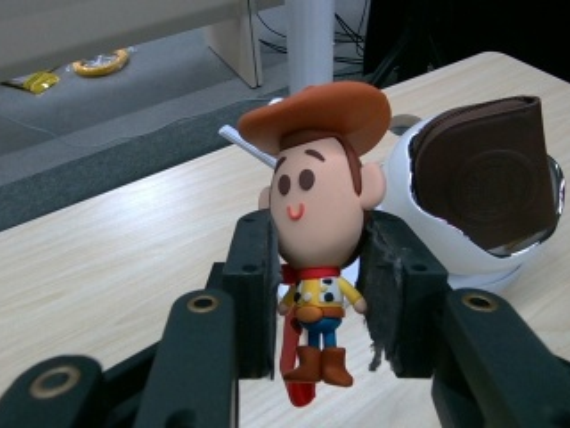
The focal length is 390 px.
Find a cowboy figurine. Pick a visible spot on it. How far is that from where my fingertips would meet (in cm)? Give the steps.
Where the fingertips would meet: at (319, 239), depth ≈ 11.4 cm
Cowboy figurine: at (316, 129), depth ≈ 9.7 cm
Ahead = object depth - fingertip depth = 9.7 - 11.4 = -1.7 cm
Right of the fingertips ≈ -0.2 cm
Down from the fingertips ≈ -2.9 cm
Distance = √(ahead² + right² + down²) = √((-1.7)² + (-0.2)² + (-2.9)²) = 3.4 cm
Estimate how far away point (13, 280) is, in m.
0.35
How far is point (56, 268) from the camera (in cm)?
36.1
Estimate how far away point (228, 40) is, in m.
1.85
